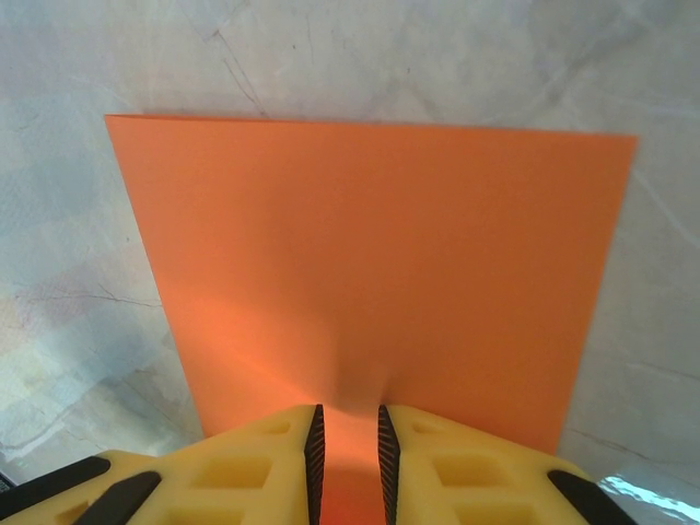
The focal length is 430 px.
The surface at (136, 415) is at a depth of 0.164 meters.
The surface at (141, 27) sits 0.081 meters from the camera.
The camera sees the surface at (235, 356) at a depth of 0.109 meters.
A straight line from the surface at (629, 424) to the surface at (141, 27) would be 0.109 meters long.
From the lens, the surface at (442, 350) is about 0.076 meters away.
The distance between the lens and the surface at (629, 424) is 0.065 meters.
The surface at (671, 333) and the surface at (421, 189) sit about 0.039 meters from each other.
